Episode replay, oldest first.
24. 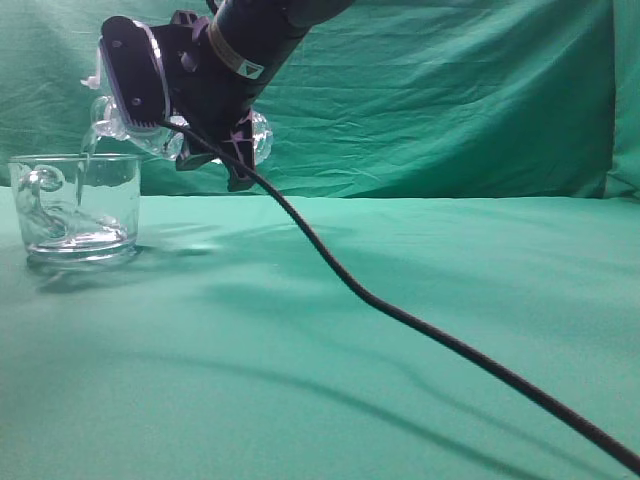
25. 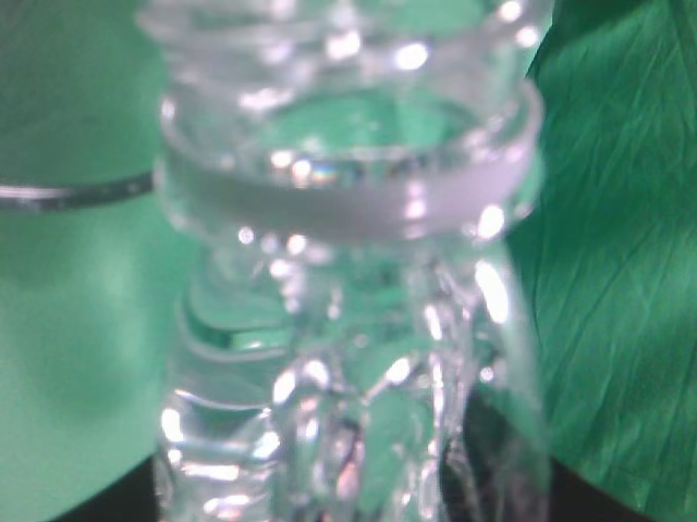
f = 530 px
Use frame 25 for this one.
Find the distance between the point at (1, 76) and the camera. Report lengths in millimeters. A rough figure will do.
Maybe 171 mm.

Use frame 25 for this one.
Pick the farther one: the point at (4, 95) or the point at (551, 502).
The point at (4, 95) is further away.

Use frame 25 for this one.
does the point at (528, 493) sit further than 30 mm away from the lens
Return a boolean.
True

